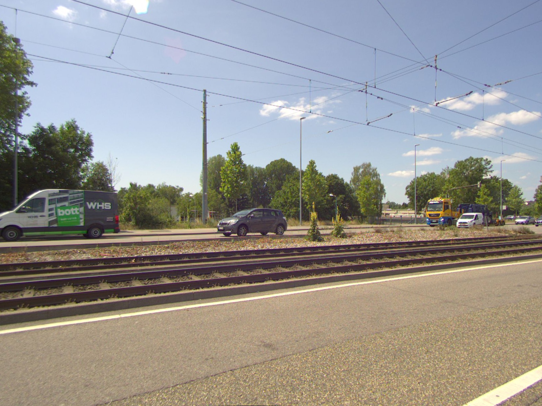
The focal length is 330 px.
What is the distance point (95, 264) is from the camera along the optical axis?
8.46m

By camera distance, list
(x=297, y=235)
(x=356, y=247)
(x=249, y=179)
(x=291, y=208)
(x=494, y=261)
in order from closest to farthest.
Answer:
(x=494, y=261), (x=356, y=247), (x=297, y=235), (x=249, y=179), (x=291, y=208)

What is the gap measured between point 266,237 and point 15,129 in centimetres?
1969

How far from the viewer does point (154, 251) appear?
11553mm

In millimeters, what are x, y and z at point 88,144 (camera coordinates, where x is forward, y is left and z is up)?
(23623, 13244, 4058)

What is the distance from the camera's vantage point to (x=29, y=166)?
21.7 m

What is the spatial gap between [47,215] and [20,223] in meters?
1.16

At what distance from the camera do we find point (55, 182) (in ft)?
73.3

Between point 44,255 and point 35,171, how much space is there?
15665mm

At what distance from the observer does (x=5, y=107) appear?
21.0 metres

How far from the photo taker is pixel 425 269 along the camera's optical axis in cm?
825

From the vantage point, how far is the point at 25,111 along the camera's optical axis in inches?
1008

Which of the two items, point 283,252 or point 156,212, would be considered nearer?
point 283,252

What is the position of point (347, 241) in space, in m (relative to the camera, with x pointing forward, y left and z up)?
(16.95, -3.82, -1.85)

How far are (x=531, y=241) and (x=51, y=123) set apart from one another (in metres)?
30.9

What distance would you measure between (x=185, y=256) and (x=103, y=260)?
250 centimetres

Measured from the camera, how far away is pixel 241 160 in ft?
112

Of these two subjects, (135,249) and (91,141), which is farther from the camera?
(91,141)

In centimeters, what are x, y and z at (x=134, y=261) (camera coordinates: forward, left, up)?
(898, 374, -153)

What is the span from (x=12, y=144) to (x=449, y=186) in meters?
64.4

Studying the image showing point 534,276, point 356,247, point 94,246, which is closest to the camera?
point 534,276

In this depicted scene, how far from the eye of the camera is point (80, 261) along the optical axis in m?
9.47

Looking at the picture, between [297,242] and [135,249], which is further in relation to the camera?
[297,242]
